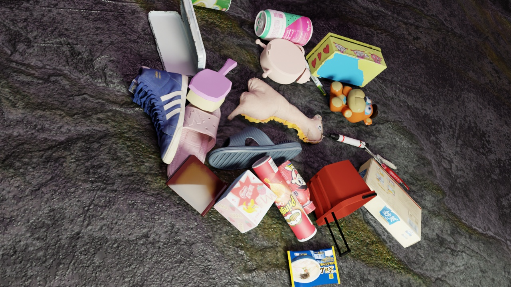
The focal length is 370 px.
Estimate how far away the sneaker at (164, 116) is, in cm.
81.5
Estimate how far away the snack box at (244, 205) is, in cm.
82.8
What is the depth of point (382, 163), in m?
1.059
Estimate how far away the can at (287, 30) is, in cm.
111.4
